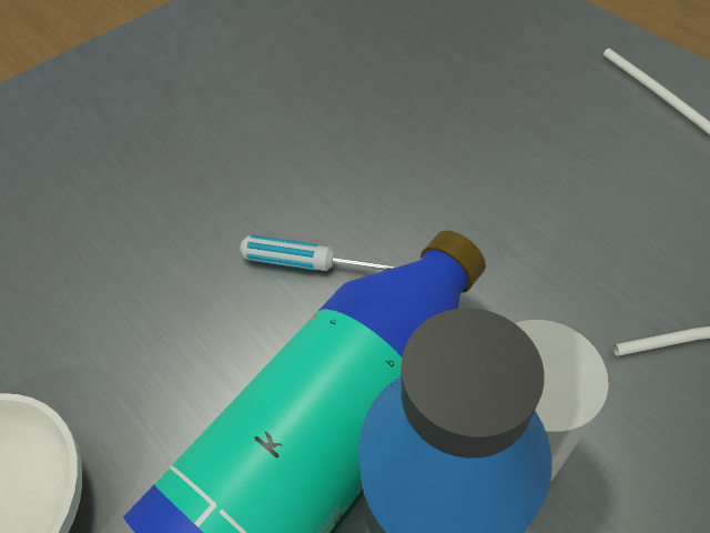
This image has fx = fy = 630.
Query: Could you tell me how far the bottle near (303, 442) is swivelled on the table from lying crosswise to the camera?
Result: 51°.
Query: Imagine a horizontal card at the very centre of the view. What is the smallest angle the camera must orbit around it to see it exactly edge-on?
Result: 55°.
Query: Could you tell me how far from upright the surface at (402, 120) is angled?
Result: 90°.
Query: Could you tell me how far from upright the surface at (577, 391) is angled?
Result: 90°.
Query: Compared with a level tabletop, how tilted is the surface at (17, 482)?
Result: 0°.
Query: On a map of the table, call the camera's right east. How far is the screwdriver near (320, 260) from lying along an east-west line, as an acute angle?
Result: 12°.
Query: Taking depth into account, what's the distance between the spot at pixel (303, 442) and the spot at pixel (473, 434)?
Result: 12.1 centimeters.
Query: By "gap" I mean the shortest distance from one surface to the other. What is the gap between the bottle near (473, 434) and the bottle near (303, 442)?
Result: 0.5 centimeters.
